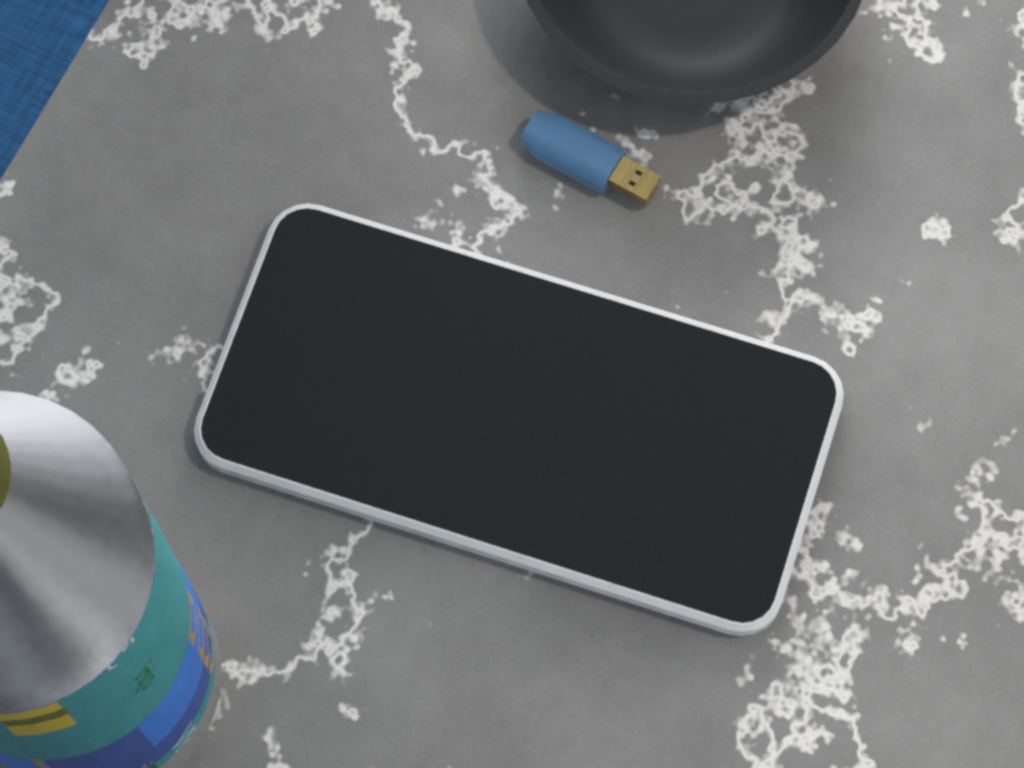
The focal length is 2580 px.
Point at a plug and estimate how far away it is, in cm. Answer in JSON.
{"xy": [587, 157], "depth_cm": 69.2}
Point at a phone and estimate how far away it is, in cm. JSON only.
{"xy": [522, 418], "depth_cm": 67.1}
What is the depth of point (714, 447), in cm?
66.9
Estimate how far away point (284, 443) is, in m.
0.67
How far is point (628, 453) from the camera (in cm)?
66.8
